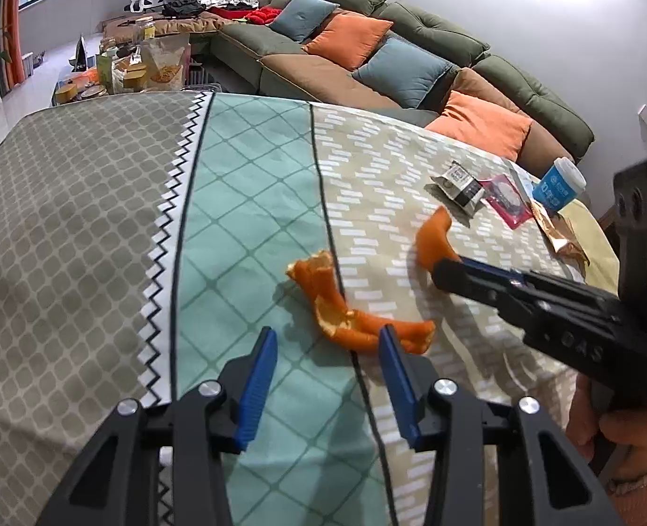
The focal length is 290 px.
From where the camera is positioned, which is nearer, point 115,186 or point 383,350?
point 383,350

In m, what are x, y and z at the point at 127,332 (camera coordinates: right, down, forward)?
(-0.080, 0.028, 0.097)

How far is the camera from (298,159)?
7.15 inches

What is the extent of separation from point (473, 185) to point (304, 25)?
1.895 meters

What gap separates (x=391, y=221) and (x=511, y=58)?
5.406ft

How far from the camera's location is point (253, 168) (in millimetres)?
164

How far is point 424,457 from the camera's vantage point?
0.103m

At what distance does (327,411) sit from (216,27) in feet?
7.479

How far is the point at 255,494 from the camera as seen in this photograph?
80 mm

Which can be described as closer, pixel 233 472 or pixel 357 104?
pixel 233 472

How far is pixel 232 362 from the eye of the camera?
90 millimetres

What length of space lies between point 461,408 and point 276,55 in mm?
1596

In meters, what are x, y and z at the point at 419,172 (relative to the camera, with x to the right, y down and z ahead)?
(0.079, -0.075, 0.222)

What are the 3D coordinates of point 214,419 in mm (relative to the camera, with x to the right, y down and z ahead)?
(-30, 43, 66)

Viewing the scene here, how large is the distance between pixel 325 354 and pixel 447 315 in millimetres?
77

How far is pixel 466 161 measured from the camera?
0.869 ft

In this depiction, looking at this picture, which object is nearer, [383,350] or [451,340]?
[383,350]

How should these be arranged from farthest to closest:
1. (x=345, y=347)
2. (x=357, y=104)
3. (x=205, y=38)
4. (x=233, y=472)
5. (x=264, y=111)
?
(x=205, y=38) → (x=357, y=104) → (x=264, y=111) → (x=345, y=347) → (x=233, y=472)

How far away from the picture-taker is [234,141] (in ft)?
0.563

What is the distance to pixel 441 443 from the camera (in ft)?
0.188

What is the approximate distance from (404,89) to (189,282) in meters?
1.389

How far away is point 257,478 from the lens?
8.4 cm

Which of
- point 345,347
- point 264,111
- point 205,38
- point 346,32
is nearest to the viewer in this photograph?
point 345,347
